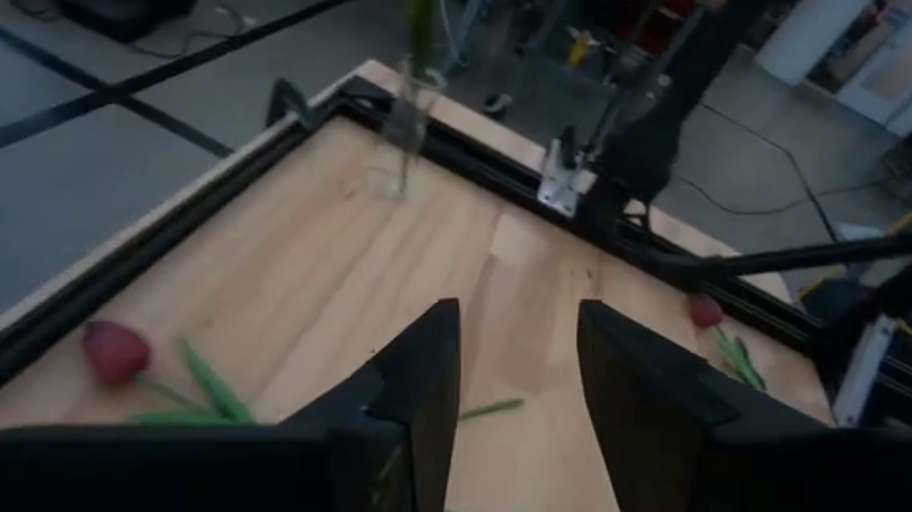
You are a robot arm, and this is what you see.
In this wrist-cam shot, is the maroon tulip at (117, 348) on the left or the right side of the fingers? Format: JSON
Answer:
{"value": "left"}
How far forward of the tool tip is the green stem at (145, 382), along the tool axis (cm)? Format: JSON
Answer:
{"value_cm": 18.7}
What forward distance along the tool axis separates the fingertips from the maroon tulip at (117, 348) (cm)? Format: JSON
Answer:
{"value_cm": 18.2}
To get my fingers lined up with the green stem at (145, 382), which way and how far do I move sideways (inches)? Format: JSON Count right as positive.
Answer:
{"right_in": -9.2}
